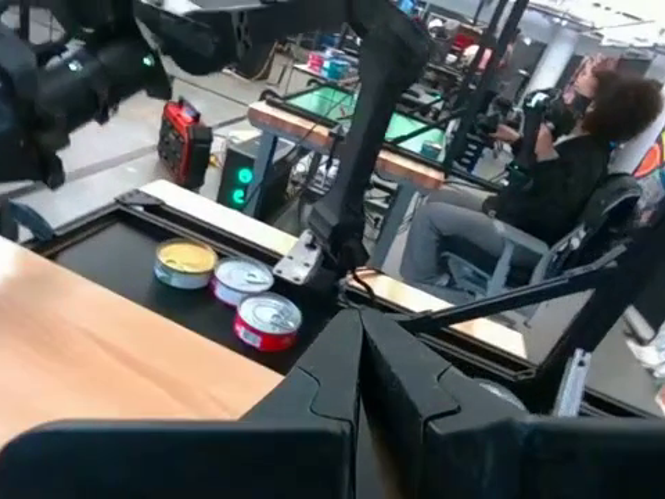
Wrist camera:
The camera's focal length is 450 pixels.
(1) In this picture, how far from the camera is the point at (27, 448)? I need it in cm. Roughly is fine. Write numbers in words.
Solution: three centimetres
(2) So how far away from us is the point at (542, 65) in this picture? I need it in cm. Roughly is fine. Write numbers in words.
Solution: three hundred thirty-four centimetres
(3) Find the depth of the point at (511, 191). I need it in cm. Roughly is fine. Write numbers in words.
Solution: one hundred ninety-two centimetres
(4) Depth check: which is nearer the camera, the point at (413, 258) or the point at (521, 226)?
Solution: the point at (521, 226)
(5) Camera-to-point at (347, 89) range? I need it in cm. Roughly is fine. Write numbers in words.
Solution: two hundred ten centimetres
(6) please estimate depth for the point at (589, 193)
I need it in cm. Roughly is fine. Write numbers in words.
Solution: one hundred eighty-nine centimetres
